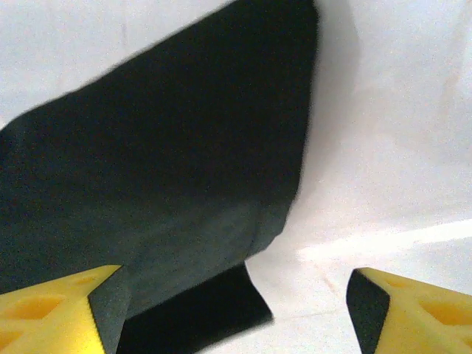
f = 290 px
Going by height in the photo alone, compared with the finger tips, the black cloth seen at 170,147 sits higher.
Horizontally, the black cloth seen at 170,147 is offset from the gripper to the left.
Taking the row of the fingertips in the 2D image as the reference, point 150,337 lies below it.
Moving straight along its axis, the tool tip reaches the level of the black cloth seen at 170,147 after 0.120 meters.
